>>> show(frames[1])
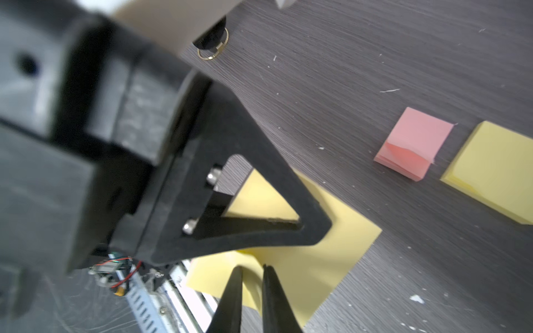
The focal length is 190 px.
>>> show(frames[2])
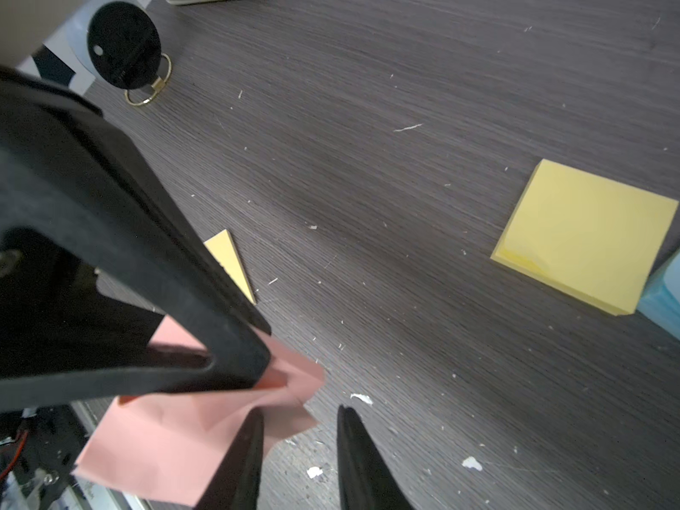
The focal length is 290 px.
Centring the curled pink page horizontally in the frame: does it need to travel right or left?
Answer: right
